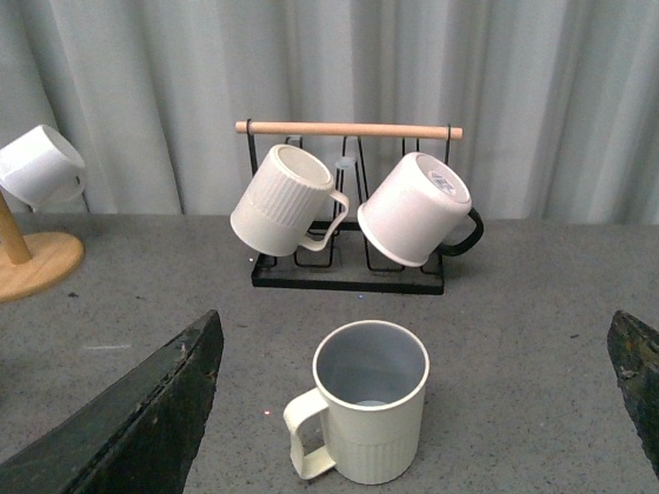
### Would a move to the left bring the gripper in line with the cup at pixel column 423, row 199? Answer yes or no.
No

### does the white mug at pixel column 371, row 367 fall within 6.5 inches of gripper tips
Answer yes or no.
No

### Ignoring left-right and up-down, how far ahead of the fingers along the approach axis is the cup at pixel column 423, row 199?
32.2 centimeters more.

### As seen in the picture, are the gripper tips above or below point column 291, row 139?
In the picture, the gripper tips are below point column 291, row 139.

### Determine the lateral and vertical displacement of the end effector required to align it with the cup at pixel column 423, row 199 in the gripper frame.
You'd move 4.4 centimeters right and 14.0 centimeters down.

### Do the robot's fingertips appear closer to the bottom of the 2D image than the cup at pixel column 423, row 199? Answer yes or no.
Yes.

